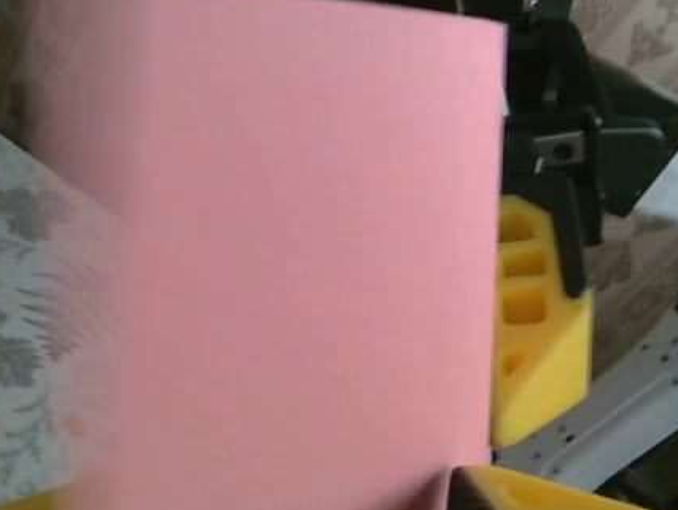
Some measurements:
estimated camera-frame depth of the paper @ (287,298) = 7 cm
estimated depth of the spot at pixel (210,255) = 6 cm
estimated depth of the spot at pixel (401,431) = 9 cm
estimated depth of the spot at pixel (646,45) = 66 cm
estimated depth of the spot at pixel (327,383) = 8 cm
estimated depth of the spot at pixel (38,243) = 62 cm
